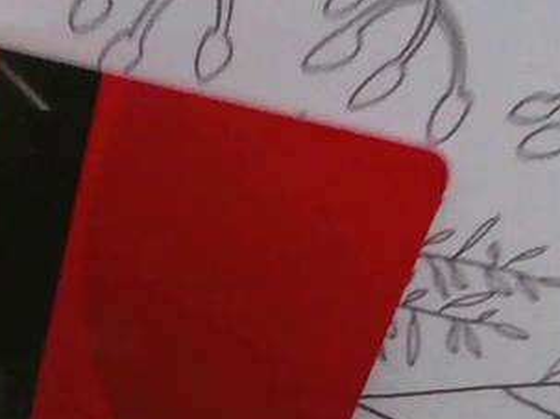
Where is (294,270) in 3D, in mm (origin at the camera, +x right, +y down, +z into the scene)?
(1, 7, 88)

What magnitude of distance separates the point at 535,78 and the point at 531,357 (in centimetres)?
3.0

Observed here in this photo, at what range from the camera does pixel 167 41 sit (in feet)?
0.260

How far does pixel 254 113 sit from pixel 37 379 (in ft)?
0.131

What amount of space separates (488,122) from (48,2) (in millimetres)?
45

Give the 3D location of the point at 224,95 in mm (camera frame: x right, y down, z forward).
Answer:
(-6, -11, 81)

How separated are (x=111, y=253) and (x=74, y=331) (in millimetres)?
11

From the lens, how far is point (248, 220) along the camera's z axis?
0.086 meters

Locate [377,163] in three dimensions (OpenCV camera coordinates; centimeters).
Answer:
(0.9, -0.5, 8.5)

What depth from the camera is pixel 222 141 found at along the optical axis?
3.26 inches

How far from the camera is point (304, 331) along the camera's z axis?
0.296 ft

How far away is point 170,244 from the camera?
86 millimetres

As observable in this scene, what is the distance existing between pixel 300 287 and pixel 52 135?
3.1 centimetres

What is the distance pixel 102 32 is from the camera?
0.078 meters

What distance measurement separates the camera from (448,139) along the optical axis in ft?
0.277

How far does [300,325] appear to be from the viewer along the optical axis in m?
0.090

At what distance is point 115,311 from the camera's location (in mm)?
88
